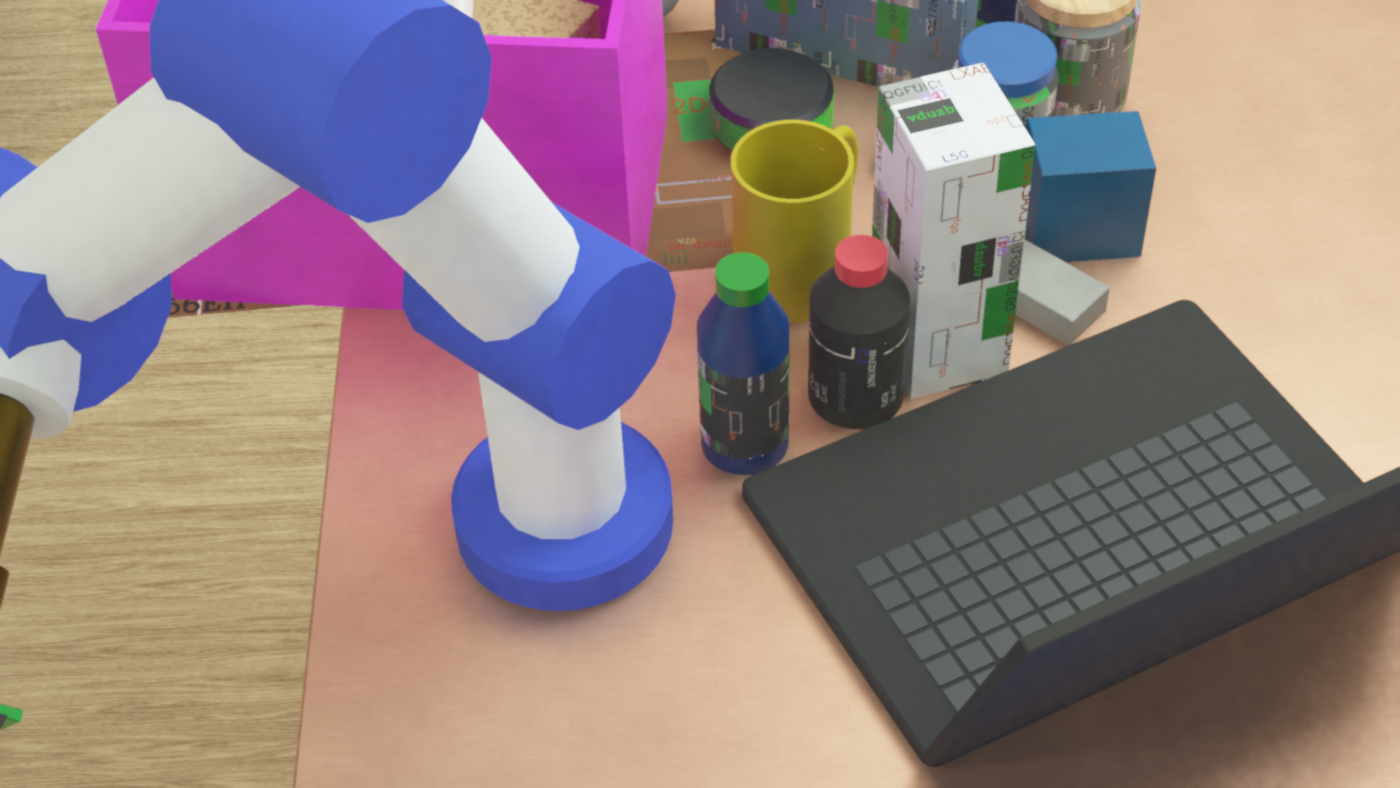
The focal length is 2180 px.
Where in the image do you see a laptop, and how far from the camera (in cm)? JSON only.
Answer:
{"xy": [1067, 526], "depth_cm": 125.0}

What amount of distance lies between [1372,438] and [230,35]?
2.457 feet

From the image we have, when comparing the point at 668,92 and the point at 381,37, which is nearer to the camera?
the point at 381,37

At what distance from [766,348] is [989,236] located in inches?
5.74

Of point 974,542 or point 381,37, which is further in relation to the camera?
point 974,542

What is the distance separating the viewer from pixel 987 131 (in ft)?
3.981

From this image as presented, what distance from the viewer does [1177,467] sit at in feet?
4.189

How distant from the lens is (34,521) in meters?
2.178

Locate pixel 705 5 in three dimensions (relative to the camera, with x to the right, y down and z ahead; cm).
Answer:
(0.4, -28.4, 159.8)

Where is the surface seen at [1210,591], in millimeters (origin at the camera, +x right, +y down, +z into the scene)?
(247, 96, 1057)

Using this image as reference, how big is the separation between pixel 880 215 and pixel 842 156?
0.204 feet

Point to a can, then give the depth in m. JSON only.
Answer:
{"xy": [768, 92], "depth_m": 1.477}

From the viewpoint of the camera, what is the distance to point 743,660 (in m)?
1.209

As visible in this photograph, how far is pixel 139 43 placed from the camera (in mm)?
1251

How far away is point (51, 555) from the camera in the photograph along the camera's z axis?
2.148m

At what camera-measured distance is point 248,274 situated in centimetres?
138.6

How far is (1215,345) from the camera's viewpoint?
4.403 ft

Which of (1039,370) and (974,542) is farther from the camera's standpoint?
(1039,370)

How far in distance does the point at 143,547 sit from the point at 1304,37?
1216 mm
